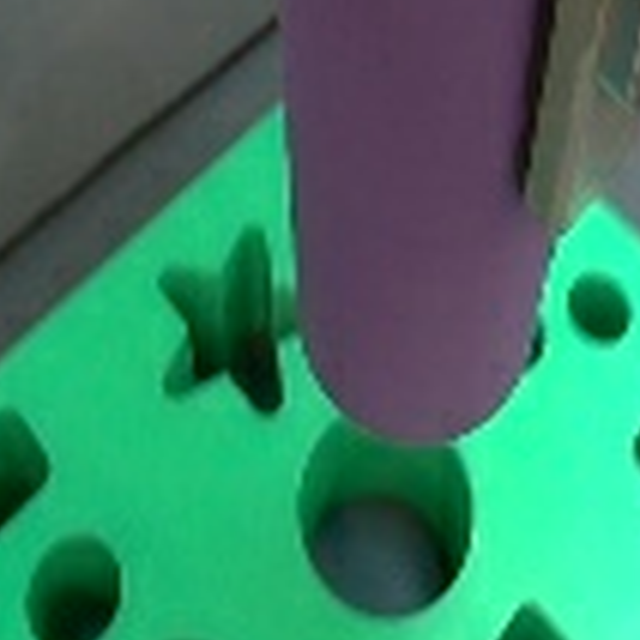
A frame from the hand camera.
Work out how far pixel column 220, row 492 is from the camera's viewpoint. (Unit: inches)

About 11.3in.

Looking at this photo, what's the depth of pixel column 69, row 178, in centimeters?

About 38.8cm.

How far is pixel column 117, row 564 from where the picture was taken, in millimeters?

About 283mm.

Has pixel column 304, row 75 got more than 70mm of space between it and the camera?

Yes.

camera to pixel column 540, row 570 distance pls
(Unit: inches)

About 10.9in.

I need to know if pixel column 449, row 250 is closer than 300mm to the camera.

Yes.

